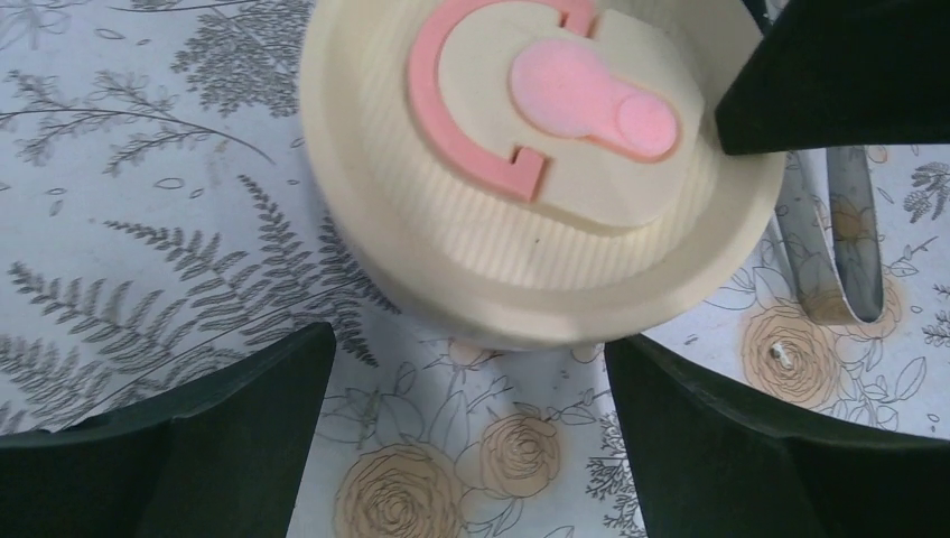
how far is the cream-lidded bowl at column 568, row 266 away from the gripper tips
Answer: 5.3 centimetres
